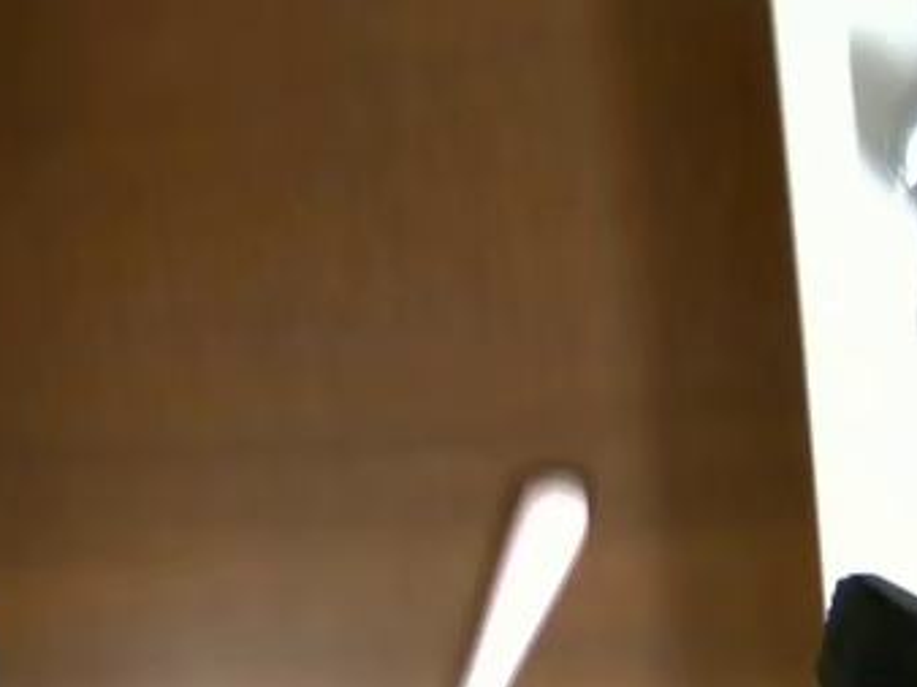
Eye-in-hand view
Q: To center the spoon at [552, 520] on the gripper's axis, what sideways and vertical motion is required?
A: 1.9 in right / 4.8 in down
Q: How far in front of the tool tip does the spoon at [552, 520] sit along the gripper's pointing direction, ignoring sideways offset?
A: 6.5 in
